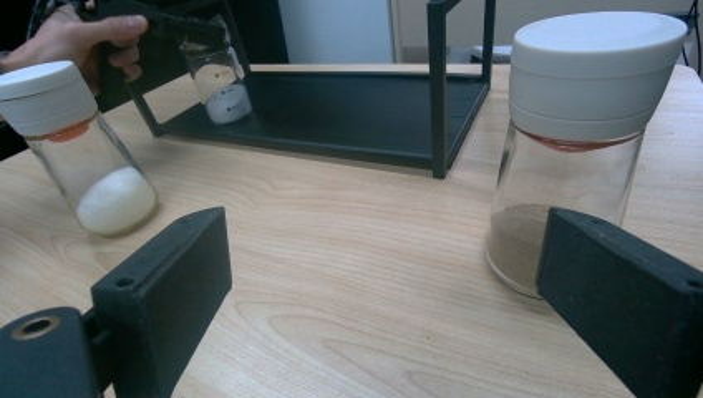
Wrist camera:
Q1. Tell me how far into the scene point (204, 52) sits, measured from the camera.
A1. 40.4cm

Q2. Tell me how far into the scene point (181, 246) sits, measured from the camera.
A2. 7.2cm

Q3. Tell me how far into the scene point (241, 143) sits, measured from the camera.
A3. 41.2cm

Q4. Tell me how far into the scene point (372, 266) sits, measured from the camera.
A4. 23.0cm

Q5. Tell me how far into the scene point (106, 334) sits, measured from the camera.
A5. 5.9cm

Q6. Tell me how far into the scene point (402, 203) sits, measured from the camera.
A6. 27.8cm

